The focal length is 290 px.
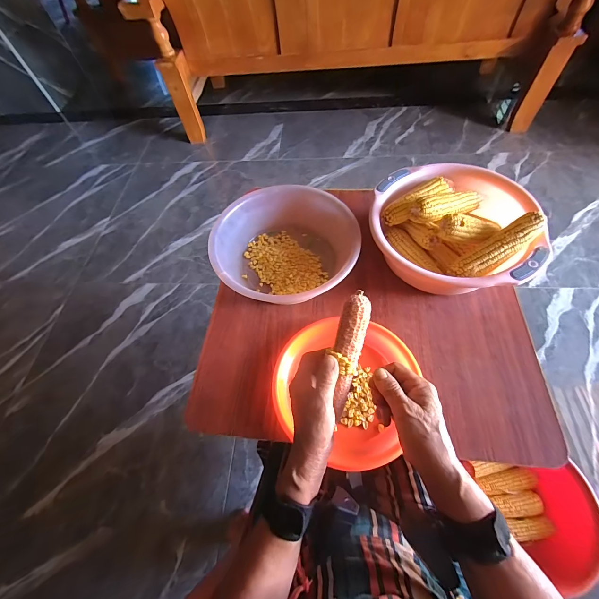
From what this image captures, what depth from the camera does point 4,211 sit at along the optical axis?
56.19 inches

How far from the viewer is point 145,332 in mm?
1033

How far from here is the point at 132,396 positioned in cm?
92.7

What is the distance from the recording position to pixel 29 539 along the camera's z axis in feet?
2.405

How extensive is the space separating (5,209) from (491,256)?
6.682 feet

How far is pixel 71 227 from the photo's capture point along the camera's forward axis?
1.290 meters

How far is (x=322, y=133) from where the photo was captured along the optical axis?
1.676 meters

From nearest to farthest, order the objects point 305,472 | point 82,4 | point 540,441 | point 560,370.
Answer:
point 305,472
point 540,441
point 560,370
point 82,4

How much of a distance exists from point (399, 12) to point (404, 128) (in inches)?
19.39

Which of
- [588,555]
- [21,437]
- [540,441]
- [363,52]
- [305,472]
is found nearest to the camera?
[305,472]

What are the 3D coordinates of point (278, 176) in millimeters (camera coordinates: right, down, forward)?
(-102, -613, 1444)

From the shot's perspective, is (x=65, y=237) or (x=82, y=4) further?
(x=82, y=4)

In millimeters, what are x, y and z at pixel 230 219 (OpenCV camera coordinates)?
(-141, -163, 595)

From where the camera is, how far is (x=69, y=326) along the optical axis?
3.392 ft

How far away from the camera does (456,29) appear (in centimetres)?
128.6

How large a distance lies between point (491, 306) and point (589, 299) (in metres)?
0.936

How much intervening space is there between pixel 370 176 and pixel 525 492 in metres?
1.260

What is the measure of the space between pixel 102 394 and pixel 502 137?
2.172 metres

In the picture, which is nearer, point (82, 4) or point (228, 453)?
point (228, 453)

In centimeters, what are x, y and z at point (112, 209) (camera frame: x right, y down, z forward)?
(-86.6, -41.5, 134.4)

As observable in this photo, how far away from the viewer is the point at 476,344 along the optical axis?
51.0cm

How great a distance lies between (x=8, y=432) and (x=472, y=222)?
52.22 inches

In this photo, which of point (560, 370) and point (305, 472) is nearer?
point (305, 472)
